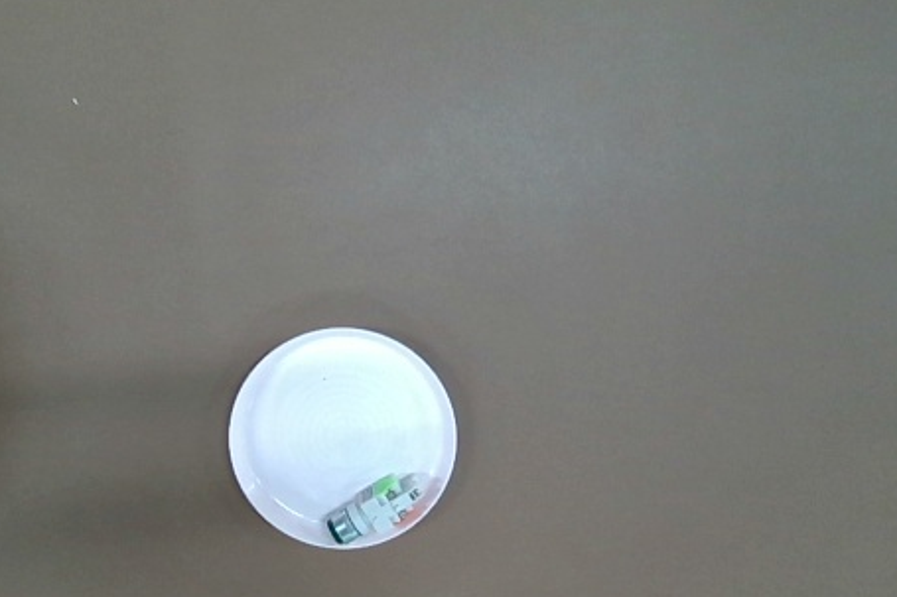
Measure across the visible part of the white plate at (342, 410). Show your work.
True span: about 18.5 cm
Edges: (229, 438), (456, 438)
Span in pixels = 456 - 229 = 227 px
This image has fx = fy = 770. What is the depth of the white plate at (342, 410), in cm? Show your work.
Depth = focal length * true span / span in pixels = 770 * 18.5 / 227 = 62.8 cm
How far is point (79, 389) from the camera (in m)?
0.628
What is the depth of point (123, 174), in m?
0.595
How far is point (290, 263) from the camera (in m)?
0.608
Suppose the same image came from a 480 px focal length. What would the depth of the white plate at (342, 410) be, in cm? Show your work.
Depth = focal length * true span / span in pixels = 480 * 18.5 / 227 = 39.1 cm
